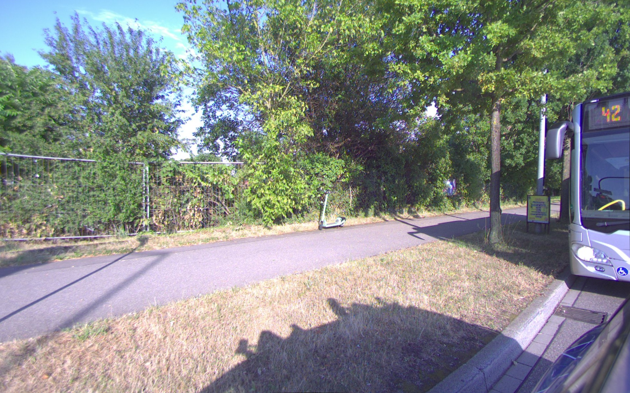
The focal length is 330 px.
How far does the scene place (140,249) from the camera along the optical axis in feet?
20.7

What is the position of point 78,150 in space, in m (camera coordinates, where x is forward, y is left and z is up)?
(7.58, 5.40, 0.95)

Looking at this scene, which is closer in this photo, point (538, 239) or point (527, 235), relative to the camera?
point (538, 239)

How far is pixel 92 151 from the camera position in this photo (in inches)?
312

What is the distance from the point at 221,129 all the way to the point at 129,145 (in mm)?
2790

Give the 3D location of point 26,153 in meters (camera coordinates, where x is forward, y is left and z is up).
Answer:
(7.34, 6.40, 0.84)

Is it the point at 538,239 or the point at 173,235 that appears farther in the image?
the point at 538,239

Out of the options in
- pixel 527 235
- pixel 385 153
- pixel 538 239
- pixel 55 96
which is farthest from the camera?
pixel 385 153

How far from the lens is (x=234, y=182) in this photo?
8853mm

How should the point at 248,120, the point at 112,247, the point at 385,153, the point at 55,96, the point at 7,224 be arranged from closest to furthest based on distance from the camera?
the point at 112,247, the point at 7,224, the point at 55,96, the point at 248,120, the point at 385,153

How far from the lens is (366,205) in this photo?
1248cm

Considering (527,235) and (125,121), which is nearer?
(125,121)

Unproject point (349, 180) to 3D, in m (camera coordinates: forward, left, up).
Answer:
(11.89, -1.42, 0.43)

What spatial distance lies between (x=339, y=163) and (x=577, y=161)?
6.70m

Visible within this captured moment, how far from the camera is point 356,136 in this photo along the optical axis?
11848 mm

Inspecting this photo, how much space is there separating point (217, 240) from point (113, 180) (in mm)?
3125

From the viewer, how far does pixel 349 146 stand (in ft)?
40.3

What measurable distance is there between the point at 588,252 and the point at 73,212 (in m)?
10.3

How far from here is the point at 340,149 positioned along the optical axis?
38.7 feet

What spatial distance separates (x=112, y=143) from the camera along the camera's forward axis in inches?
325

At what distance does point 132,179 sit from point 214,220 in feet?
7.92

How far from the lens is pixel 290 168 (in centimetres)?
851

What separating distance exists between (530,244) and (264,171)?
694 centimetres
